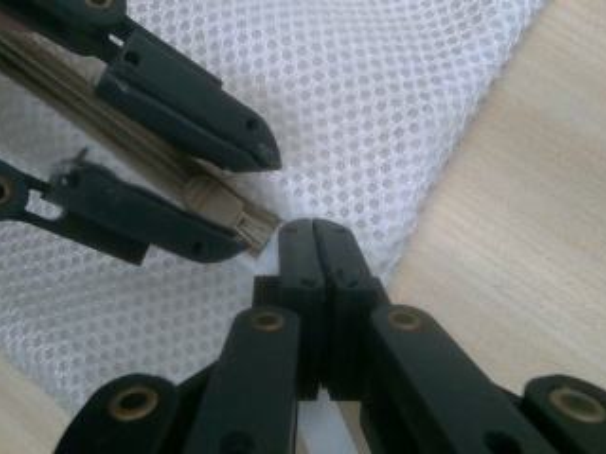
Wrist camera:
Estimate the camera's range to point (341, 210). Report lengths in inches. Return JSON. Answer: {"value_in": 4.4}
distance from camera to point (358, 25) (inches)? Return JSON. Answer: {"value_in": 4.9}
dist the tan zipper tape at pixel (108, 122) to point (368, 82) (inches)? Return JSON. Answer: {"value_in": 3.0}
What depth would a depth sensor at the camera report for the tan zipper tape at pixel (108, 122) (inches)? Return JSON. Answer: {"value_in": 4.7}
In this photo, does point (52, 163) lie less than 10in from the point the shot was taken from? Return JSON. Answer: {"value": true}
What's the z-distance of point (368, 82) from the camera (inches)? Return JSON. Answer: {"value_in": 4.7}
